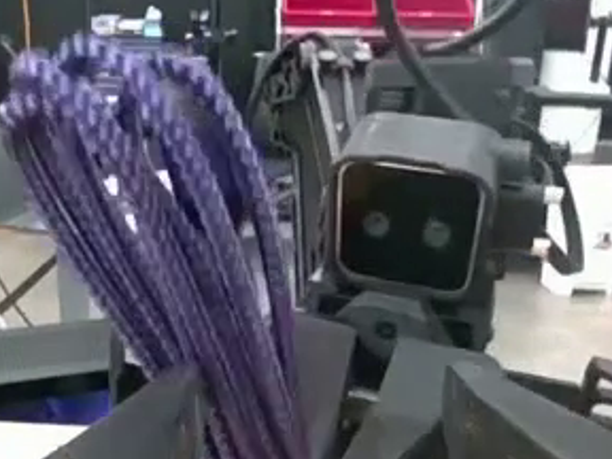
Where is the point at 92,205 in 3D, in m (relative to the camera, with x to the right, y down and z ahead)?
(-0.031, -0.004, 0.100)

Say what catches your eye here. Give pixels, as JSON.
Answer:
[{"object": "cable", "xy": [188, 294]}]

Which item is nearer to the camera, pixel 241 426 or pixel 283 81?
pixel 241 426

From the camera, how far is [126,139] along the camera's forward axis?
3.91 inches

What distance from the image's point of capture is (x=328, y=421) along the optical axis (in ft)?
0.58

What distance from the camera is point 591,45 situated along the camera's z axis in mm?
3982

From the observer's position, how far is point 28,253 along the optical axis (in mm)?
3521

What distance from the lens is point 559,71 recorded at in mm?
3814

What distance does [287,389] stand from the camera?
4.60 inches

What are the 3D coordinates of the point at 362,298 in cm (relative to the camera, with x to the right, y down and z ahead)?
(1.8, 2.2, 22.1)

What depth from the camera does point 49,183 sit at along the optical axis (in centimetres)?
9.9

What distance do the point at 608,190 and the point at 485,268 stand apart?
12.219ft

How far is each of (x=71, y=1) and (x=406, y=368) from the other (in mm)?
4348

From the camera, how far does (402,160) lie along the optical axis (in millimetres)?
204

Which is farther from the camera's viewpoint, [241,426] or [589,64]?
[589,64]

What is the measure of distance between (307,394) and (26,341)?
1.26 metres

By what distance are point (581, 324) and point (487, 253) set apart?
3.43m

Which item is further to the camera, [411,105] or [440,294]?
[411,105]
